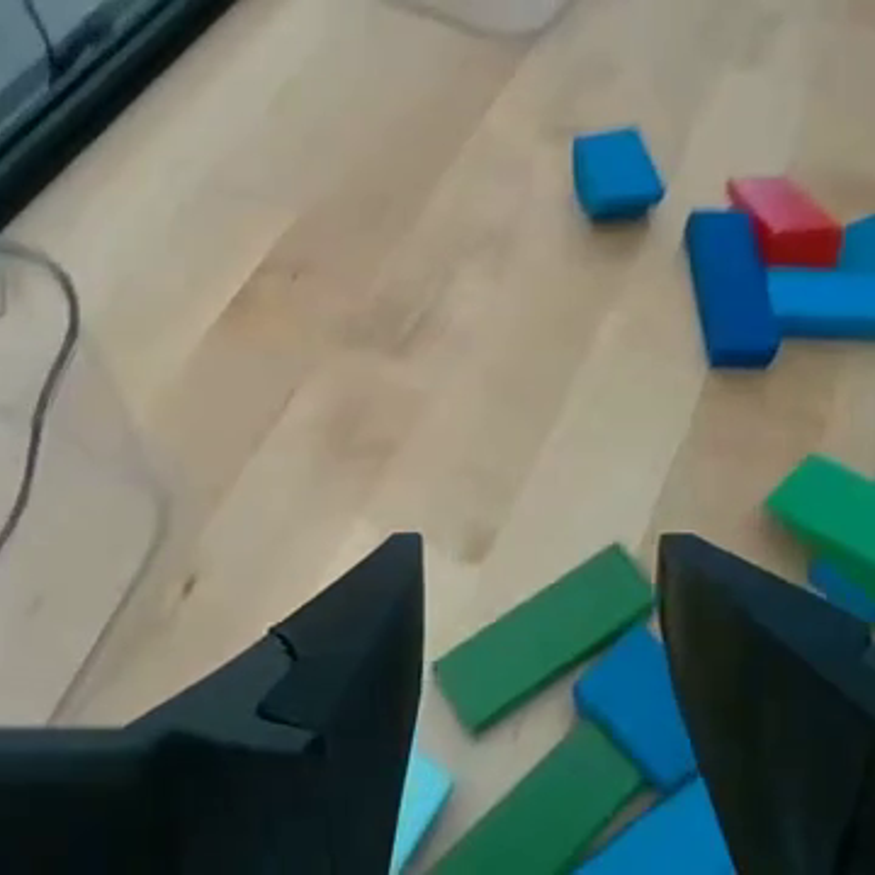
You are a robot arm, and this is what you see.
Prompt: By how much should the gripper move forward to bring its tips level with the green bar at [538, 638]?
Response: 11.5 cm

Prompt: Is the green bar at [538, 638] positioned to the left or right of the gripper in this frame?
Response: Right

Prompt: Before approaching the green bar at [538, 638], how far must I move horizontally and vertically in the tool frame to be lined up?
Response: Right by 1.3 cm; down by 8.5 cm

